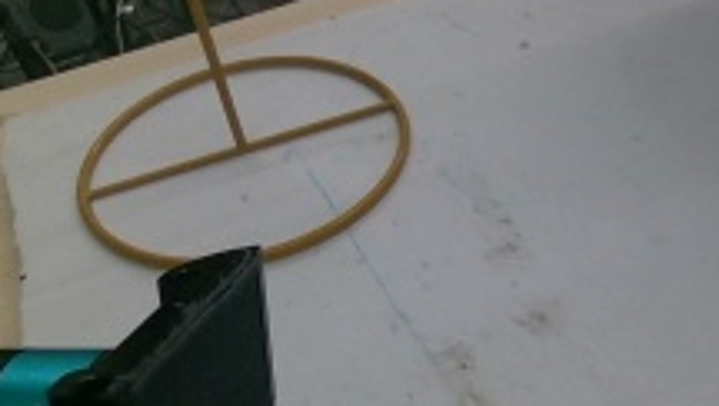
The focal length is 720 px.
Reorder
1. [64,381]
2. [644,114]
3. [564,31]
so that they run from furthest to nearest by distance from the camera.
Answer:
[564,31] > [644,114] > [64,381]

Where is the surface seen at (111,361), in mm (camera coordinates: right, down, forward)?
(-24, 16, 74)

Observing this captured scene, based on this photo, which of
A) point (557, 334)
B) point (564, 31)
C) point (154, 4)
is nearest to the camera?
point (557, 334)

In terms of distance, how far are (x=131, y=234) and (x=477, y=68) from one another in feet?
0.64

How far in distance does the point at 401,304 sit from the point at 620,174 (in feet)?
0.39

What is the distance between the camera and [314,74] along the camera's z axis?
412mm

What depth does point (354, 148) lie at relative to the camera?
14.06 inches

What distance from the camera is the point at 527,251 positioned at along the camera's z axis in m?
0.29

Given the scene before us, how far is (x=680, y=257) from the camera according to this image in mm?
273

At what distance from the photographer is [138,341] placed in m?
0.08

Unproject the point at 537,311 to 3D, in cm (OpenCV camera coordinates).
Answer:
(6.8, 4.1, 26.5)

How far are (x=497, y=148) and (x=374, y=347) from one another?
0.12 m

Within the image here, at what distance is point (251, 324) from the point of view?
95mm

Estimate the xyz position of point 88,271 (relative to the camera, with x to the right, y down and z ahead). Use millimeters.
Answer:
(-113, 30, 321)

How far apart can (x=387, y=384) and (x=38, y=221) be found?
191 millimetres

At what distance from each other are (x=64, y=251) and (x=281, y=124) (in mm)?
117

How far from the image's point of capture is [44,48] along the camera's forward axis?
4.762 ft

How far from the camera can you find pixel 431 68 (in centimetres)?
40.1

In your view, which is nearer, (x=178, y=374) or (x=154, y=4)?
(x=178, y=374)

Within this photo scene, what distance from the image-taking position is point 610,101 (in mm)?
355

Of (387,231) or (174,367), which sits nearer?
(174,367)

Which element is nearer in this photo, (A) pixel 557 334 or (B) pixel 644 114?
(A) pixel 557 334
